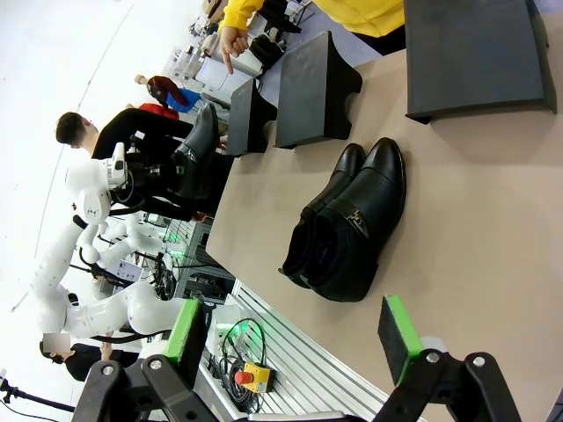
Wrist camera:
From the camera, how far is the surface at (149,66)? Use cm. Round it. Reply in plain English.
From the viewpoint of this photo, the surface at (149,66) is 398 centimeters away.
Find the distance between the surface at (50,69) and the camera. Use cm. Round it. Reply in plain English.
Measured from the camera, the surface at (50,69) is 325 centimeters away.
depth of the surface at (509,98)
Use cm. Round it. Reply in plain English.
Seen from the camera, the surface at (509,98) lies at a depth of 28 centimeters.
How far does the surface at (351,117) lie from the point of view of this shot? Use cm. Round it. Reply in plain English.
The range from the camera to the surface at (351,117) is 65 centimeters.
camera to the surface at (250,396) distance pls
Use cm. Round it. Reply in plain English.
The camera sees the surface at (250,396) at a depth of 89 centimeters.
